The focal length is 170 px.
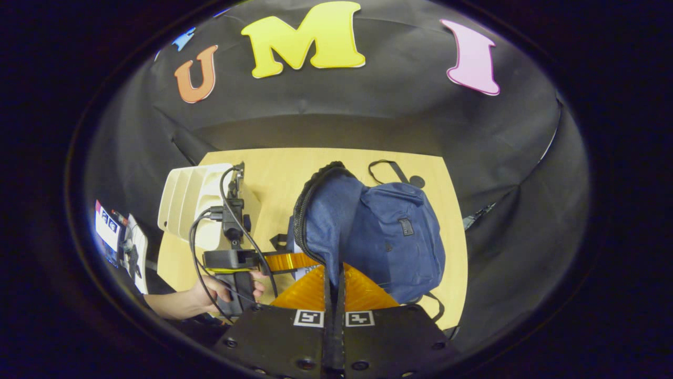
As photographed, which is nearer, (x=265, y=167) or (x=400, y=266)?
(x=400, y=266)

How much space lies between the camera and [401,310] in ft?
0.222

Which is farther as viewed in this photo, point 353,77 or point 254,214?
point 254,214

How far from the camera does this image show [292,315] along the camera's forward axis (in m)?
0.066

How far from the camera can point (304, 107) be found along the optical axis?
45.9cm

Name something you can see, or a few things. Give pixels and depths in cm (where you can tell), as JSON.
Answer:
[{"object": "cream bookshelf", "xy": [195, 200]}, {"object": "wooden table", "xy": [273, 173], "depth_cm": 60.7}, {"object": "schoolbag", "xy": [389, 237], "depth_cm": 39.0}]

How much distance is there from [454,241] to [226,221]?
0.571 metres

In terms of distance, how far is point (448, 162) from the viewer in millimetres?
566

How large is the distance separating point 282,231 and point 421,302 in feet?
1.502

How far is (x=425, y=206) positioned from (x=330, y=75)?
48.3 cm

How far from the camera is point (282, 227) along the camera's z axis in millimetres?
494

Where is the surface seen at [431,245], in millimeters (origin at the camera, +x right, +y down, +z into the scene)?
(247, 111, 374)

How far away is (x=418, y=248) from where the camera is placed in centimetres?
37.4

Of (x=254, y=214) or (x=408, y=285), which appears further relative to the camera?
(x=254, y=214)

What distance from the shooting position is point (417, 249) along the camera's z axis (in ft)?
1.222

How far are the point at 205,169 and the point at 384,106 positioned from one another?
1.806 ft

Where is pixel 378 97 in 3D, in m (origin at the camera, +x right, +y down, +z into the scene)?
(0.127, -0.342, 0.383)

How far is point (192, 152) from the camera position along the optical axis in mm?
772
